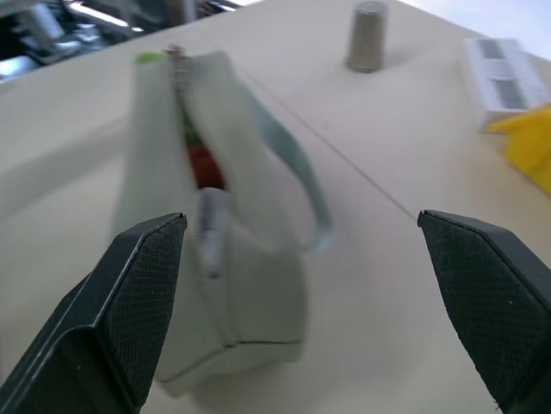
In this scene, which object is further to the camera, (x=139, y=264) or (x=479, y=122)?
(x=479, y=122)

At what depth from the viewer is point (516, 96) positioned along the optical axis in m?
0.42

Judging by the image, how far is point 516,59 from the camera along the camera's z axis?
46.7cm

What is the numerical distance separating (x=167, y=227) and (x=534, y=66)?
1.957 ft

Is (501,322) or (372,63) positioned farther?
(372,63)

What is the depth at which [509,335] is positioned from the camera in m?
0.06

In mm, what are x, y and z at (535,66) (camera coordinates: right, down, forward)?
(377, -199, 480)

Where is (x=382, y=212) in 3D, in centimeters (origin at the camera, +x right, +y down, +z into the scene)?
(11.3, 0.6, 34.6)

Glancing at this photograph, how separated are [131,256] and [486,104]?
0.48 meters

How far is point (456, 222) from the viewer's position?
8.4cm

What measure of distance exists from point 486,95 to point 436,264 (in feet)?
1.43

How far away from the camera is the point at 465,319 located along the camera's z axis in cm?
7.8

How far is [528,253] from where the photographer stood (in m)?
0.07

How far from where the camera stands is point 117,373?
0.06 m

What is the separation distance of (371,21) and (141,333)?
525 millimetres

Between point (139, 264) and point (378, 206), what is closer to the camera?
point (139, 264)

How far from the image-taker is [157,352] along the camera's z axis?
0.08 m

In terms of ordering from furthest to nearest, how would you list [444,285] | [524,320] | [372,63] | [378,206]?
[372,63]
[378,206]
[444,285]
[524,320]

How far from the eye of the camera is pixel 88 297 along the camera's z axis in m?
0.06

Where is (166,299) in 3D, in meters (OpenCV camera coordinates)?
(-0.026, 0.023, 0.084)

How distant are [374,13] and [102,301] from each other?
0.53 m

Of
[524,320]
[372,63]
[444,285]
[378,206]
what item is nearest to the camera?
[524,320]

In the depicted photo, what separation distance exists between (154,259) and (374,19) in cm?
50.9
